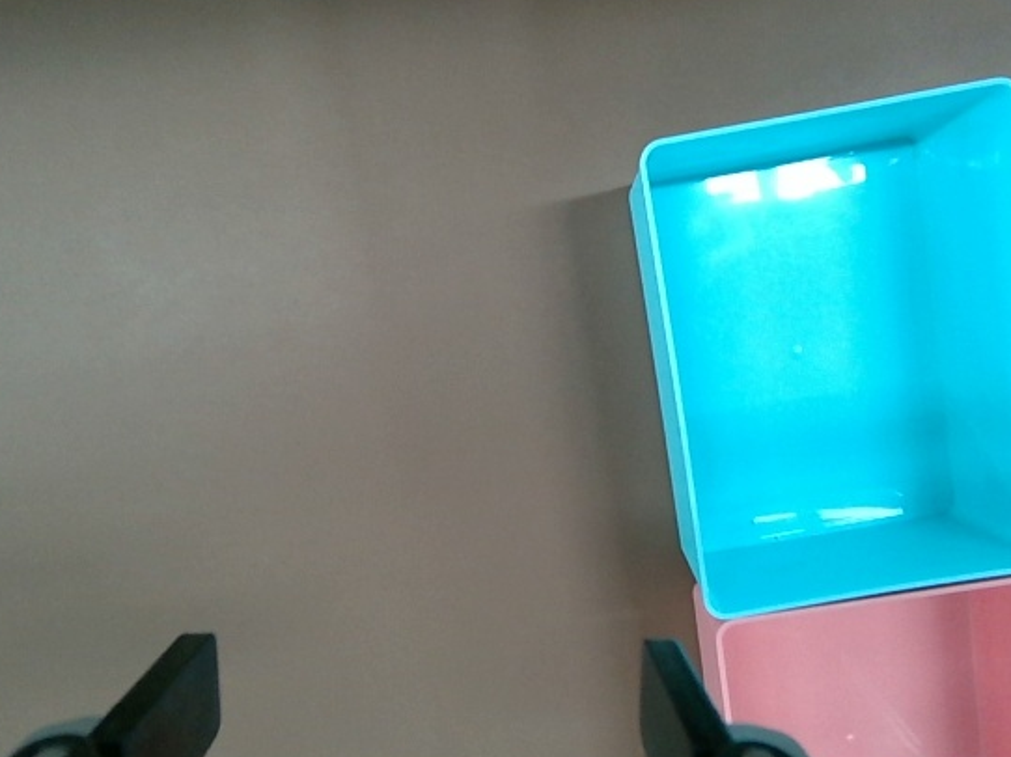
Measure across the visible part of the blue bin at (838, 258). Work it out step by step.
Actual size ≈ 33.1 cm
Edges: (820, 111), (892, 590)
Apparent size = √((892 - 820)² + (590 - 111)²) = 484 px
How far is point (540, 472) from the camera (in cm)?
59.0
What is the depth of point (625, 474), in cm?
58.9
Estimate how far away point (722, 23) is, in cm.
55.2
